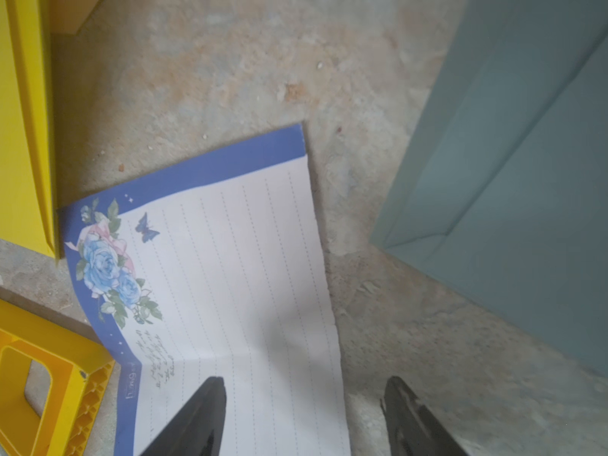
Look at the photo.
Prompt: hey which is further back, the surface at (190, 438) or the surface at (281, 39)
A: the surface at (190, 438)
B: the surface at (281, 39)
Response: B

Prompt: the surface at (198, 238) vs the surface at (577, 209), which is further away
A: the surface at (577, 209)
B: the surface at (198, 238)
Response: B

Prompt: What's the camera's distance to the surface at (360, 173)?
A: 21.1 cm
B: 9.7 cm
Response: B

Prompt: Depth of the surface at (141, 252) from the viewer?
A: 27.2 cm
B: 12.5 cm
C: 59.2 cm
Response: B

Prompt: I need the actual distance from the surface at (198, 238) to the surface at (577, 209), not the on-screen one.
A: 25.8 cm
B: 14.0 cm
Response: B

